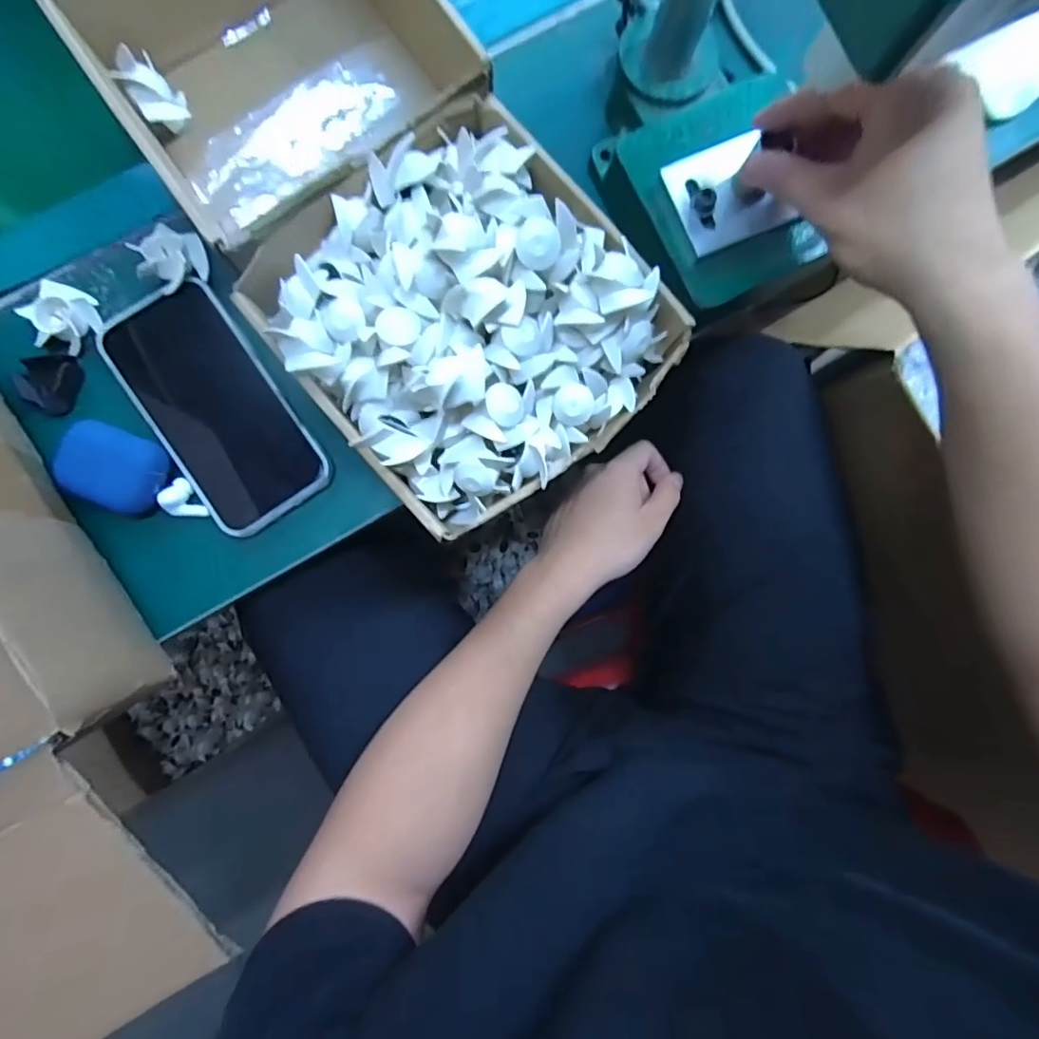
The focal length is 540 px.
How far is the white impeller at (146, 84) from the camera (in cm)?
36.5
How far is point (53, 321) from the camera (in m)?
0.353
